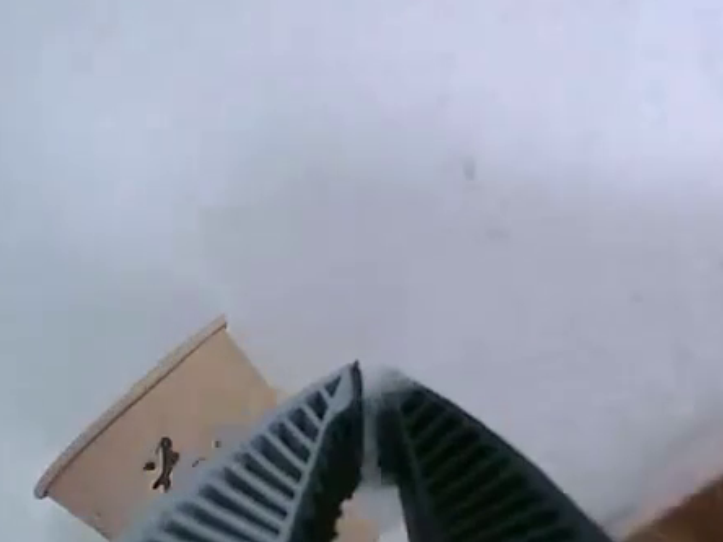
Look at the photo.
[request] Quick one: how much further out is the point at (x=484, y=295) than the tipped cup seen at (x=165, y=451) in inches? Round it.
[reply] 2 inches
[request] I'd like the distance from the camera to the point at (x=259, y=33).
(A) 10 inches
(B) 7 inches
[reply] A
[request] In terms of distance to the camera, which is greater: the point at (x=249, y=370) or the point at (x=336, y=425)?
(A) the point at (x=336, y=425)
(B) the point at (x=249, y=370)
[reply] B
